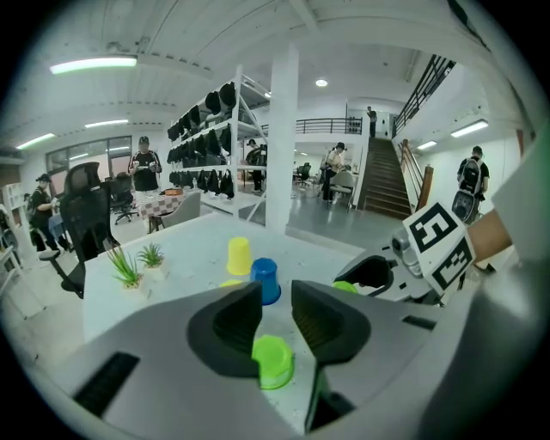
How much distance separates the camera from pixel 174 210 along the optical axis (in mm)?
1516

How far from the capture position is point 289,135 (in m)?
1.26

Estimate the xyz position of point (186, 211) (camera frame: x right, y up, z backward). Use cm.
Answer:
(-83.6, 6.6, -106.4)

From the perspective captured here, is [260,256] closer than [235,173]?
Yes

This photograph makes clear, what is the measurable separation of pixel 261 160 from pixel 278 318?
1533 mm

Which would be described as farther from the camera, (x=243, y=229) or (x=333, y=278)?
(x=243, y=229)

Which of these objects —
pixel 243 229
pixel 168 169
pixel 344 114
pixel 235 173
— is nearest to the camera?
pixel 243 229

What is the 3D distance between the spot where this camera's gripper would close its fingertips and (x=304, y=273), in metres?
0.23

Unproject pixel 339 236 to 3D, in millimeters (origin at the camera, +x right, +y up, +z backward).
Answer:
(817, -232, -1573)

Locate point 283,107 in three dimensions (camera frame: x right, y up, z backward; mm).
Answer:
(76, 1174, -1118)

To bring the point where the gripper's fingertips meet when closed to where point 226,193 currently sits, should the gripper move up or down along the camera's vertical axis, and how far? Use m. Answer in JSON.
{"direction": "up", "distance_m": 0.290}

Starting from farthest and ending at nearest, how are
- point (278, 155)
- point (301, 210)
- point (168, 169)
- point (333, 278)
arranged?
point (168, 169) > point (301, 210) > point (278, 155) > point (333, 278)

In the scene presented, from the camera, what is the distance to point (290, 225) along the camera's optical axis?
1.78 m

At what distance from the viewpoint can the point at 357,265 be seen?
189 millimetres

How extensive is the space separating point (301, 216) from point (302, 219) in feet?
0.57

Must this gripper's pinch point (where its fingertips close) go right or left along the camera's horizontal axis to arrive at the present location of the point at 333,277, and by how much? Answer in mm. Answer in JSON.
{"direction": "right", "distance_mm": 140}

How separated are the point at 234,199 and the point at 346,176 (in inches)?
82.08

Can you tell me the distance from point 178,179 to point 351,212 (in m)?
3.36

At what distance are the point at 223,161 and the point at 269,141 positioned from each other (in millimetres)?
808

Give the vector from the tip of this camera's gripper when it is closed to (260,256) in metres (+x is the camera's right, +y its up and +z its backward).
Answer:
(-0.053, -0.058, -0.264)

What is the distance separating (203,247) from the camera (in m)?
0.39

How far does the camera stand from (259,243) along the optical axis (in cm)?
43.9

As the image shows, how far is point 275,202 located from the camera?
153.2 cm

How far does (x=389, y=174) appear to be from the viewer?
3.07m

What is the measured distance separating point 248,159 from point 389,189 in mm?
3688

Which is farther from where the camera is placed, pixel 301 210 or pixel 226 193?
pixel 301 210

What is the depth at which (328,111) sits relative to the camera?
4907mm
